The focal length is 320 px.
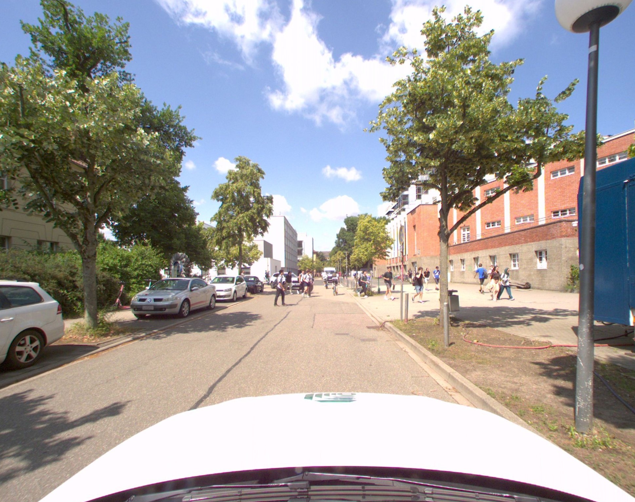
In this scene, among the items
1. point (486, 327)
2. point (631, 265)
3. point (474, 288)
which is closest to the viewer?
point (631, 265)

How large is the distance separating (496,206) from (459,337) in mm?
30007

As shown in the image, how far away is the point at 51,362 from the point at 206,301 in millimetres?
7172

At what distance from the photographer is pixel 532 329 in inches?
282

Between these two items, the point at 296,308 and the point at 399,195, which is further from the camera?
the point at 296,308

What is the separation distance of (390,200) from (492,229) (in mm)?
27515

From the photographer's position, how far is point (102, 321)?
8163mm

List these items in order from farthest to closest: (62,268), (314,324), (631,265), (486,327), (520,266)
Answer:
(520,266), (62,268), (314,324), (486,327), (631,265)

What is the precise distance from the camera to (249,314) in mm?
12490

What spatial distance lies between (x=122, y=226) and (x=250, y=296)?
40.3 feet

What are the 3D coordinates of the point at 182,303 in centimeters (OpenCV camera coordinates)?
(-458, 178, 1090)

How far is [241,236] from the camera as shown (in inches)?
844

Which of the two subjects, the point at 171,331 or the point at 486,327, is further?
the point at 171,331

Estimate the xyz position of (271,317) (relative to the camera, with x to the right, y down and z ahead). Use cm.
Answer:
(-165, 241, 1157)

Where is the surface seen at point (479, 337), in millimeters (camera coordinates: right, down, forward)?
(3379, 1765, 6425)

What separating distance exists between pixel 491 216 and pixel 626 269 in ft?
99.8

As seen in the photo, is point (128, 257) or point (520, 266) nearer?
point (128, 257)

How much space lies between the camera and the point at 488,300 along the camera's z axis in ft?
49.1

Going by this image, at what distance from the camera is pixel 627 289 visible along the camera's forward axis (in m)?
4.76

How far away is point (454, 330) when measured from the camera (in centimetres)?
735

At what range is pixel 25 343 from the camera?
17.6 feet

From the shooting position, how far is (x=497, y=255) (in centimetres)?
2573

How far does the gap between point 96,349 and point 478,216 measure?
34.8m
